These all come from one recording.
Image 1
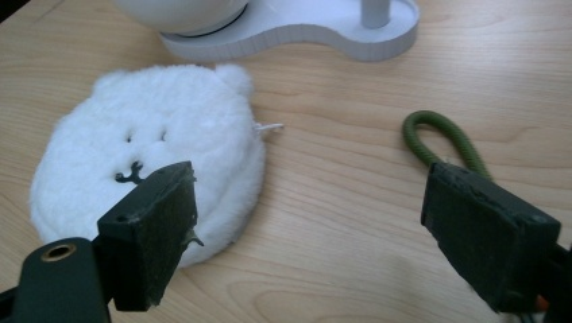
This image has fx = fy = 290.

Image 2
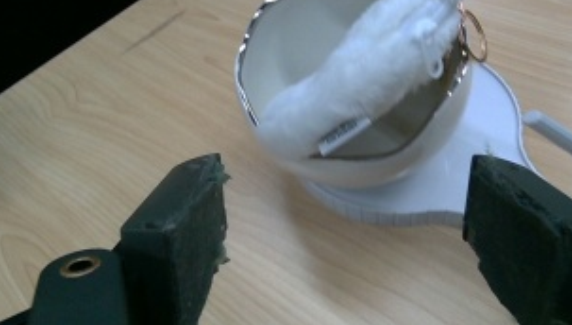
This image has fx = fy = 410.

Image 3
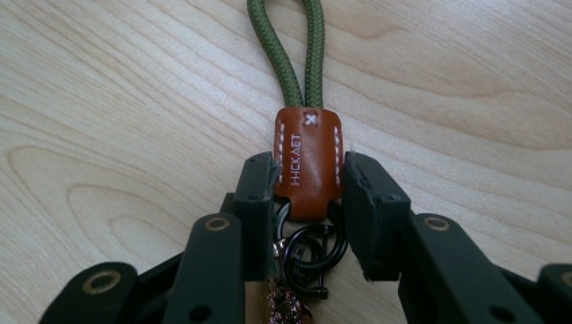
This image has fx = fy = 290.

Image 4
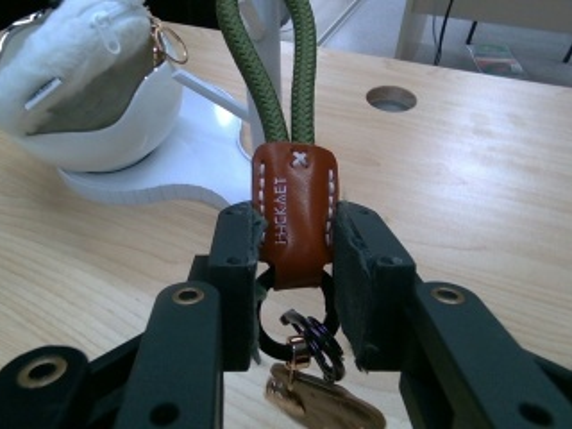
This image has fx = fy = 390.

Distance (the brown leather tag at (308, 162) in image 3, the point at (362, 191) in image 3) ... 19 millimeters.
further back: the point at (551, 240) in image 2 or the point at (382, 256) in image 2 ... The point at (382, 256) in image 2.
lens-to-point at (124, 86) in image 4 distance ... 239 millimeters.
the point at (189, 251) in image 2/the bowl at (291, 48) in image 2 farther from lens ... The bowl at (291, 48) in image 2.
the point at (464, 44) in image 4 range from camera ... 1839 millimeters.
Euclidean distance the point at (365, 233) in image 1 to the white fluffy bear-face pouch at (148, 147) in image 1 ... 125 millimeters.
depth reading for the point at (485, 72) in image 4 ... 1663 millimeters.
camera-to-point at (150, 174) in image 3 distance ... 113 millimeters.
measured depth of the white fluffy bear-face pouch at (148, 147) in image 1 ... 163 millimeters.
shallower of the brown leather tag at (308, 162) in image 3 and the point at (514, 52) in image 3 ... The brown leather tag at (308, 162) in image 3.
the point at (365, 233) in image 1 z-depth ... 143 millimeters.
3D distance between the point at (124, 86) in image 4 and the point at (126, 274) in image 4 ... 121 millimeters.
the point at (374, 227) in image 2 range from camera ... 257 millimeters.
